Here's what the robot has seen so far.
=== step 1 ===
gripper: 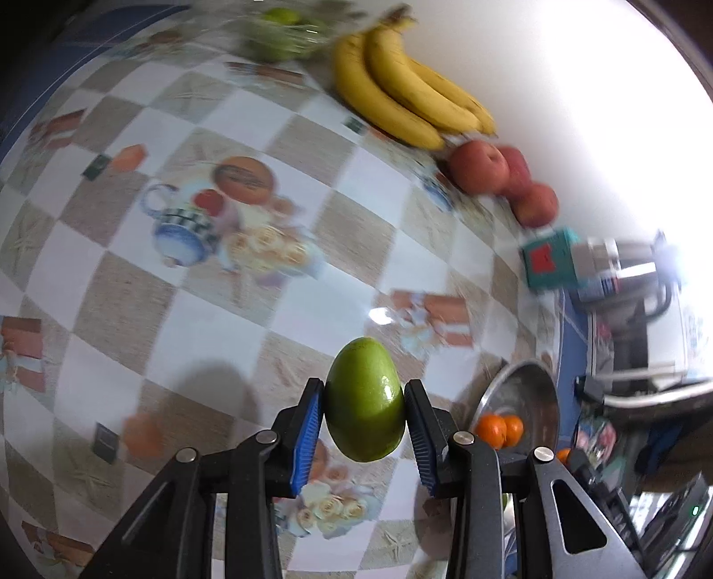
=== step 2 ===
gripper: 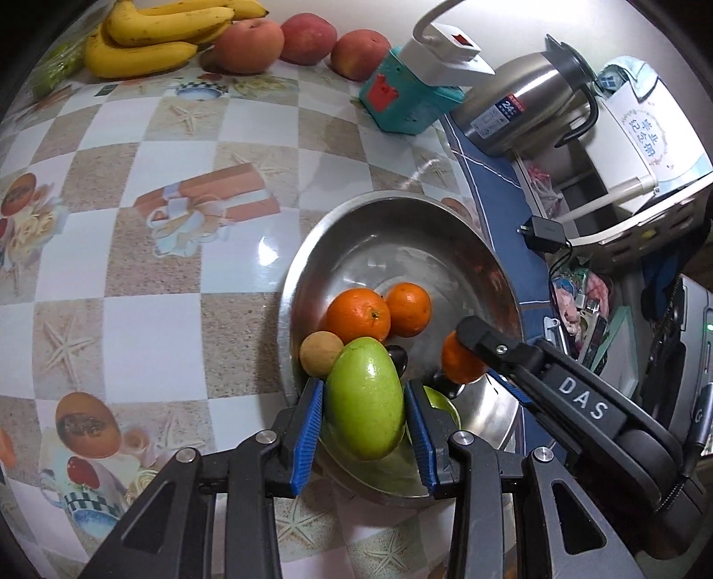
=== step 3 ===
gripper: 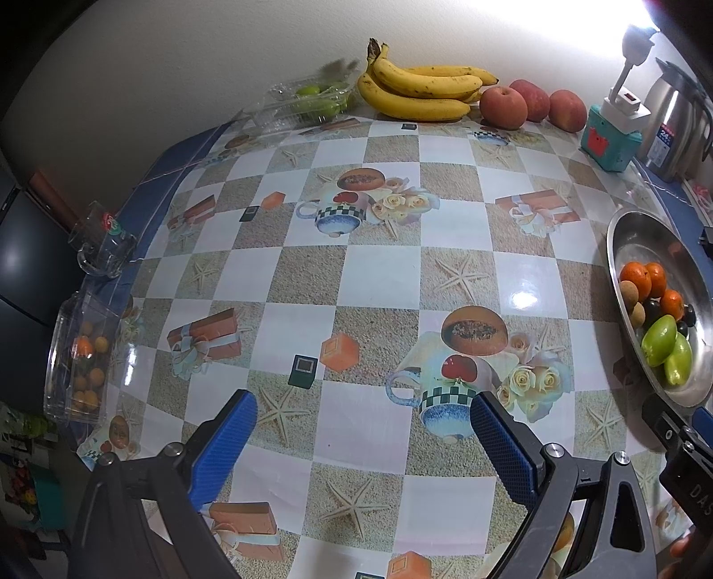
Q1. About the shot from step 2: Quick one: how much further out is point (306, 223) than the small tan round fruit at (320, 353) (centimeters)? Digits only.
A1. 4.3

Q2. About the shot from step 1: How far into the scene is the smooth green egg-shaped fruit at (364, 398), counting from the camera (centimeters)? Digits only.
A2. 9.9

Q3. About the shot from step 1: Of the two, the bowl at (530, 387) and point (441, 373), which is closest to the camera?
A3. point (441, 373)

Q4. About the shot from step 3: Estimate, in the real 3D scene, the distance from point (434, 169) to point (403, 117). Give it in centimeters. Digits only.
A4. 13.0

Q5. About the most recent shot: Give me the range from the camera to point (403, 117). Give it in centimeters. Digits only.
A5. 31.3

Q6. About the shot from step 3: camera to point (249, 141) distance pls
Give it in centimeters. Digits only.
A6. 36.9

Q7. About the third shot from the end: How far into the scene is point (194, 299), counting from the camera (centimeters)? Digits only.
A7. 14.9

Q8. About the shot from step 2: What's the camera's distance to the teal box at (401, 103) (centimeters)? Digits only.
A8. 21.1

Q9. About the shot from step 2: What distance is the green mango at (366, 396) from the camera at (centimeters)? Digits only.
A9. 10.1

